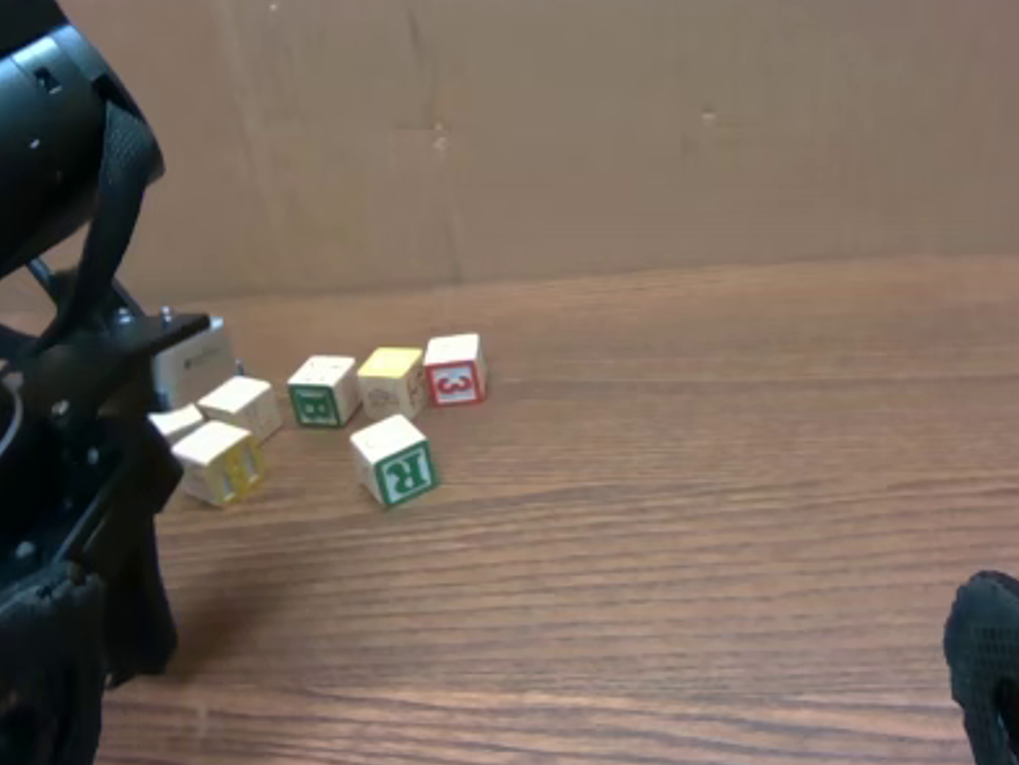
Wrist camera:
Query: From this photo, how wide is the green-lettered cube @ (x=395, y=462), in cm? Digits only.
Result: 3.3
Query: So how far away from us is the green-lettered cube @ (x=395, y=462) in this picture, in cm? Digits only.
Result: 40.6
